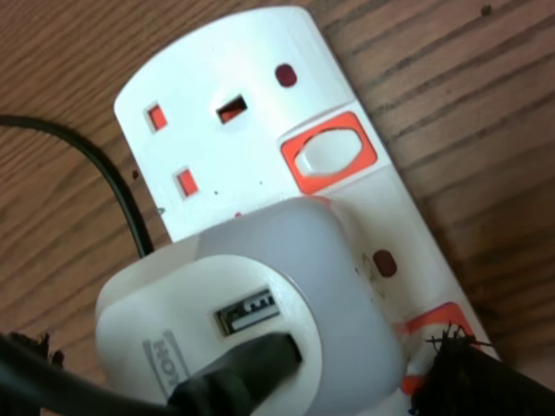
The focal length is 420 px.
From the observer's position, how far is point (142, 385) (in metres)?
0.089

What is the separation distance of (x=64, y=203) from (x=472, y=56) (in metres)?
0.157

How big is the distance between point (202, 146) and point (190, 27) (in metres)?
0.056

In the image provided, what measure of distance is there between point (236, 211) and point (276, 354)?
0.170 ft

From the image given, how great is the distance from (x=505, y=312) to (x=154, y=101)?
117mm

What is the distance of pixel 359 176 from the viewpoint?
110 millimetres

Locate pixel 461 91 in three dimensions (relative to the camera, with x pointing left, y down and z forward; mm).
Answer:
(-52, -33, 123)

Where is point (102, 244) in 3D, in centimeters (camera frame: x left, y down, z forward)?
(7.0, 1.5, 16.3)

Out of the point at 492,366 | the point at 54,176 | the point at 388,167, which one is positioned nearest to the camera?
the point at 492,366

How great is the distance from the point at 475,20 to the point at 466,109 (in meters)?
0.025

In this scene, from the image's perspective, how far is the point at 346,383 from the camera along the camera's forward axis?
7.8cm

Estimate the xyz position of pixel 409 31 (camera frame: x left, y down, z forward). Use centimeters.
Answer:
(-3.9, -5.2, 12.7)

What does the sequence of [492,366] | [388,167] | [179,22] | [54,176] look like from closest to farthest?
[492,366], [388,167], [179,22], [54,176]

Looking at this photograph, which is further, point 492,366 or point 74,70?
point 74,70

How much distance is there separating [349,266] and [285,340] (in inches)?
0.70

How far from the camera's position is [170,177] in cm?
12.3

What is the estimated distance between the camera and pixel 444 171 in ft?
0.410

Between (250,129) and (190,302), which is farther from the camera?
(250,129)

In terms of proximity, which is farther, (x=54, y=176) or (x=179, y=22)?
(x=54, y=176)

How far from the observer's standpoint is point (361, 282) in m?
0.078

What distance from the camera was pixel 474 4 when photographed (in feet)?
0.398

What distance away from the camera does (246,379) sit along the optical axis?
0.062 metres

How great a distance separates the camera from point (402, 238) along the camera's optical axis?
4.24 inches
